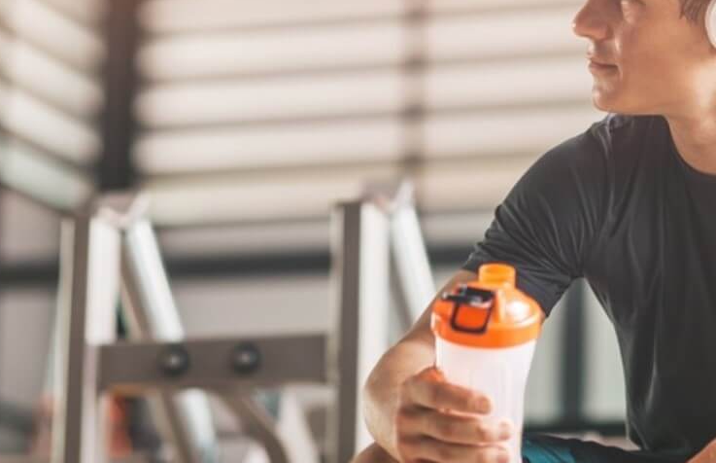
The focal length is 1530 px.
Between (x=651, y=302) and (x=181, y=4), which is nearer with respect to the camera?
(x=651, y=302)

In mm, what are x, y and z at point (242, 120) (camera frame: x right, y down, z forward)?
(-469, -453, 6296)

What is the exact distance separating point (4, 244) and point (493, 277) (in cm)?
555

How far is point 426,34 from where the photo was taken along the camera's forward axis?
19.8 feet

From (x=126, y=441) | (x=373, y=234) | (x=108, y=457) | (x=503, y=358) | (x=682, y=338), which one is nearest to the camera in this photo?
(x=503, y=358)

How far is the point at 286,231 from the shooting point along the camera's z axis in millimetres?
6140

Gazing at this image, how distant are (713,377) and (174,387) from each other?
50.5 inches

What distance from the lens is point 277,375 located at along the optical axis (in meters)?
2.51

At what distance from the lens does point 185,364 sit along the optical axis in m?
2.55

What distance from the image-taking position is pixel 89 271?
264 centimetres

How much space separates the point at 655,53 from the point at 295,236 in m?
4.74

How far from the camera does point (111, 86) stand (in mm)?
6581

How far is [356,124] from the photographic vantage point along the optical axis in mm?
6086

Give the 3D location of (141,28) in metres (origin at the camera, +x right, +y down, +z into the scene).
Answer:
(-0.92, -0.86, 6.62)

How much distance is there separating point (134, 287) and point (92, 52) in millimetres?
4087

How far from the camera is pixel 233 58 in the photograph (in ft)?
20.9

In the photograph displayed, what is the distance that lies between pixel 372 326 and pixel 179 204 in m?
4.00

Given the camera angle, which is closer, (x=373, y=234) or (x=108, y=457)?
(x=373, y=234)

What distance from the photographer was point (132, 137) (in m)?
6.57

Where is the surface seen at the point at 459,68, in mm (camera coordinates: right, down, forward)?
(393, -633, 5955)

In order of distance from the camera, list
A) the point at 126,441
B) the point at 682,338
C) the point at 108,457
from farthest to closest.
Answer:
the point at 126,441 > the point at 108,457 > the point at 682,338

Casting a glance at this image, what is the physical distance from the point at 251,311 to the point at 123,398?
2.03 feet

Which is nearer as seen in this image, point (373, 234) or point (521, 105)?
point (373, 234)
